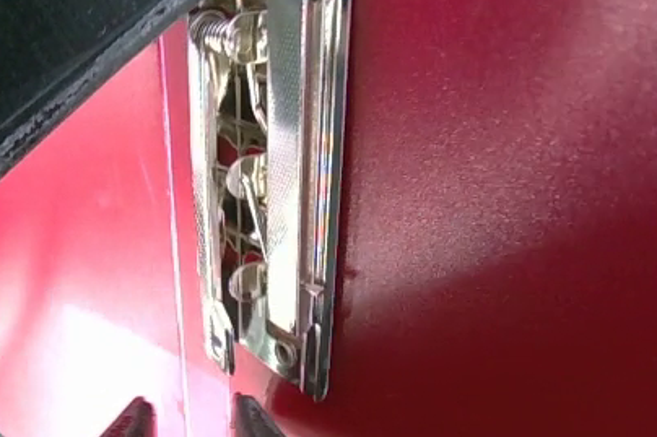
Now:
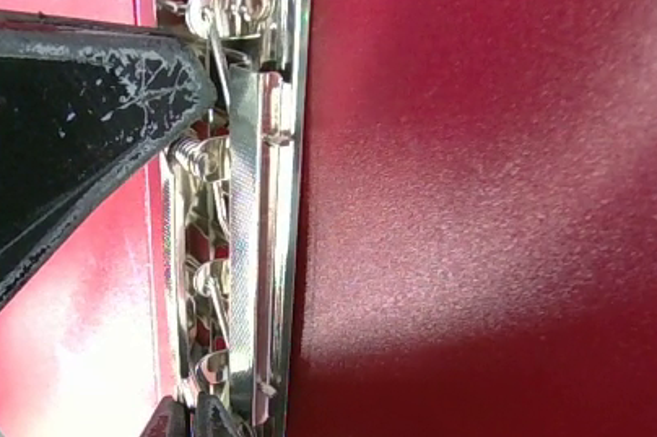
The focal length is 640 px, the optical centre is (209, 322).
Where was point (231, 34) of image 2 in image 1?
out of view
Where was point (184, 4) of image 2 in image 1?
out of view
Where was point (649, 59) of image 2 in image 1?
out of view
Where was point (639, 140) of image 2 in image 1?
out of view
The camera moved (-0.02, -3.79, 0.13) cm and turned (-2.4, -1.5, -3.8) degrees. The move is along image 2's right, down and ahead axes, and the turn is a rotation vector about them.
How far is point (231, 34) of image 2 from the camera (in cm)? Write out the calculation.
In image 1: out of view, so can't triangulate
Depth ~ 10.2 cm
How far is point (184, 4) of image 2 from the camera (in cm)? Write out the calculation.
In image 1: out of view, so can't triangulate
Depth ~ 10.9 cm
